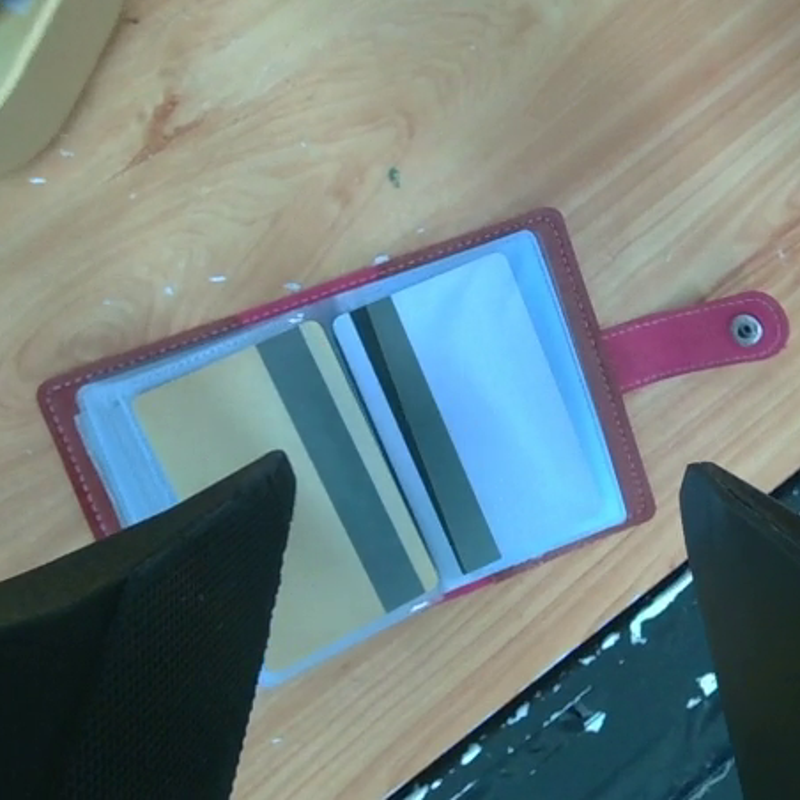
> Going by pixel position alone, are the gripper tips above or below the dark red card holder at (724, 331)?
below
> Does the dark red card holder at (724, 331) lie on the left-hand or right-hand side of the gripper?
right
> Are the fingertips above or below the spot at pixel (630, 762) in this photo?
above
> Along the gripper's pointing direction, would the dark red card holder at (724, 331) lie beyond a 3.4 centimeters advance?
yes
